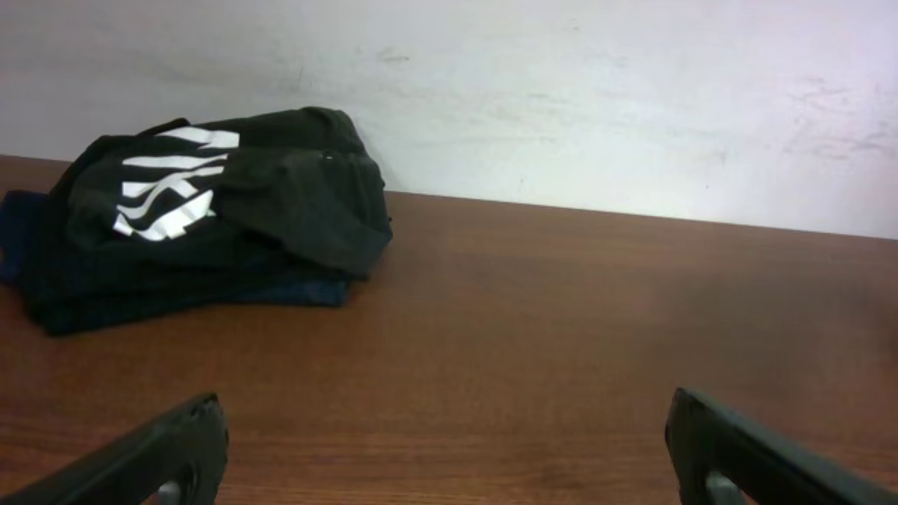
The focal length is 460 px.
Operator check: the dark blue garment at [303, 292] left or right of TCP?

left

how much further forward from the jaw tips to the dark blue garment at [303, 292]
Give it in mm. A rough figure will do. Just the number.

258

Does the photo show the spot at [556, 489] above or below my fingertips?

below

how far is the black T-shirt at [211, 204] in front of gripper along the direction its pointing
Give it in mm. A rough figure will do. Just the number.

267

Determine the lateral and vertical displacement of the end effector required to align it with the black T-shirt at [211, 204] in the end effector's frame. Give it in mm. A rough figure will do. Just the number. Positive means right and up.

[-189, -50]

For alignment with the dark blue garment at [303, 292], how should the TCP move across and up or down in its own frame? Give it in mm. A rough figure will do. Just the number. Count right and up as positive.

[-124, -126]

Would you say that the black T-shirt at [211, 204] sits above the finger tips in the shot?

yes

